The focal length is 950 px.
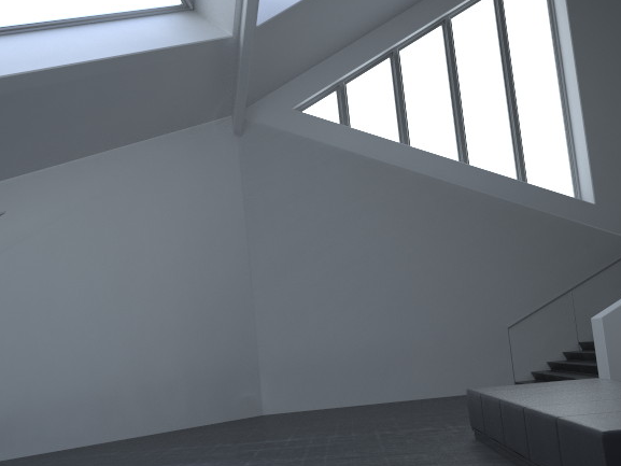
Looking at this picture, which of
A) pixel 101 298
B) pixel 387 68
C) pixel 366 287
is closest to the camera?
pixel 101 298

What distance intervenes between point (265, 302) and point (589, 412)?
12.4m

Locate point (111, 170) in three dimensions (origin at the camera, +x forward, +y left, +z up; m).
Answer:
(16.14, 3.41, 1.07)

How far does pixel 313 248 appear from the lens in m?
19.3

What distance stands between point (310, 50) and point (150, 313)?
21.5 ft

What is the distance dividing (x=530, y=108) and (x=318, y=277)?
6.39 meters

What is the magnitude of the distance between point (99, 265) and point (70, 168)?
65.8 inches

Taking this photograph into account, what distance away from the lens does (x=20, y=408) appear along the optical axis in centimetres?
1371

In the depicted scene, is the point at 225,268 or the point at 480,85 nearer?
the point at 225,268

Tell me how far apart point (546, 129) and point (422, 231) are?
4.04 metres

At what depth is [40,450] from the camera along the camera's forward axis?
45.6 ft

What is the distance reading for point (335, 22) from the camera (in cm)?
1922

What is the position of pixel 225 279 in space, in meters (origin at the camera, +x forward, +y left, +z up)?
(18.23, 1.63, -0.89)

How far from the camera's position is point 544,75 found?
21.8 m

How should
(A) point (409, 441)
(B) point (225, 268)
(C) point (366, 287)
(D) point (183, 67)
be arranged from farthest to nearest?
(C) point (366, 287) > (B) point (225, 268) > (D) point (183, 67) > (A) point (409, 441)

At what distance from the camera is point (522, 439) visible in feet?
26.5

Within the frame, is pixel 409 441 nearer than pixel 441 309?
Yes

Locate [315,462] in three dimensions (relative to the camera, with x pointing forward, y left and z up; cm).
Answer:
(1012, -5, -242)

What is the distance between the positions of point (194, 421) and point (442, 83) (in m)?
9.32

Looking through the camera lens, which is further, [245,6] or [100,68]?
[245,6]

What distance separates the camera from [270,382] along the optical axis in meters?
18.7

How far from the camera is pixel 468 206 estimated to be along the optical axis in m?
20.3

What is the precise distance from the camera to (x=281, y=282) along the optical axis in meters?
19.0
